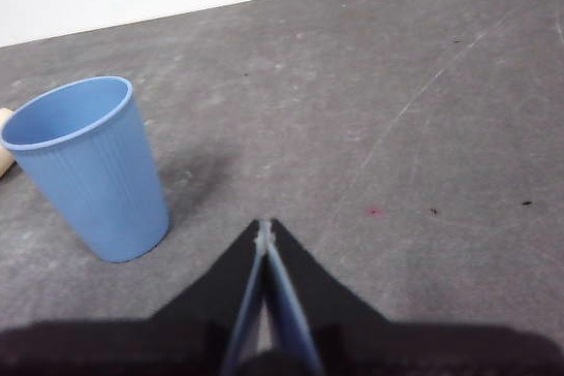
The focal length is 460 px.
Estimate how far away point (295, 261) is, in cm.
10.2
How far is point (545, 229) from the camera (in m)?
0.258
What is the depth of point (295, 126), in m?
0.407
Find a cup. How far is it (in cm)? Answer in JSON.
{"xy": [90, 165], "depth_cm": 26.4}
